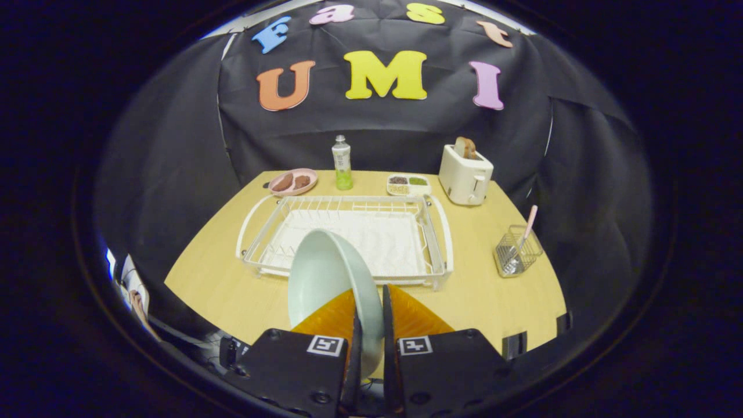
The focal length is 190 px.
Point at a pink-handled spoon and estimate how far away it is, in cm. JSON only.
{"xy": [527, 227], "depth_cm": 32.6}
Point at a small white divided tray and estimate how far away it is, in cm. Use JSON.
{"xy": [408, 184], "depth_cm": 70.7}
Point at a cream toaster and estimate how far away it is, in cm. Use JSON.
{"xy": [465, 173], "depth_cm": 52.9}
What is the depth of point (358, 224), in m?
0.52
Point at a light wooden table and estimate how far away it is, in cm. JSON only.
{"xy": [493, 302], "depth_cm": 31.1}
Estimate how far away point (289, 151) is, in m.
0.84
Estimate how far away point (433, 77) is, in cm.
59.1
